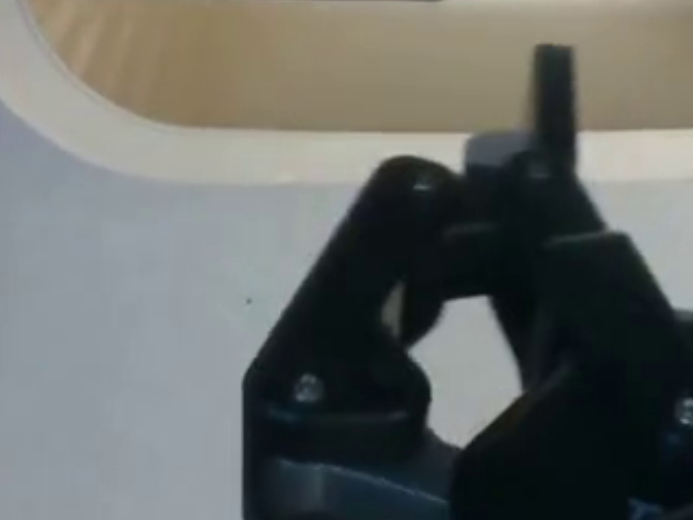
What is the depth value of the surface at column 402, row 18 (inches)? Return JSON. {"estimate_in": 23.2}
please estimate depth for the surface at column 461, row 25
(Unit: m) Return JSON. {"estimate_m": 0.590}
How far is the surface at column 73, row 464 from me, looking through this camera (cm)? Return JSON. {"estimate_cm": 69.3}
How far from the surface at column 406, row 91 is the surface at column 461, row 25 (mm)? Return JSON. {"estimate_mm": 38}
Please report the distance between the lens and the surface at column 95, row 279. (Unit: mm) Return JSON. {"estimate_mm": 647}
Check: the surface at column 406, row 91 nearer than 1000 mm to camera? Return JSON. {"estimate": true}
